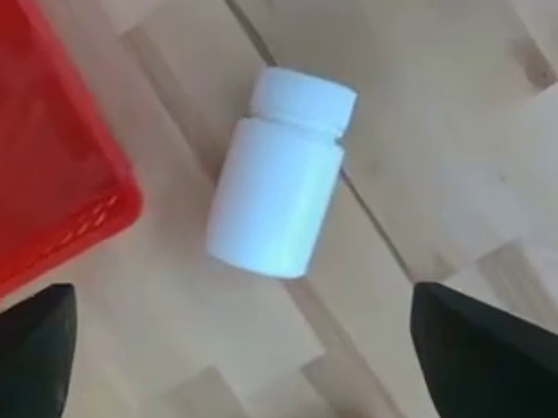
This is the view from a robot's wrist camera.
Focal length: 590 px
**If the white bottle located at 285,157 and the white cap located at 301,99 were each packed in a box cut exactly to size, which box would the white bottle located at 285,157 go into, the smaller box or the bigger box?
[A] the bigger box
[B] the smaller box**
A

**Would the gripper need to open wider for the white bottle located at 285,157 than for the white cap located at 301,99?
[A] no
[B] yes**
B

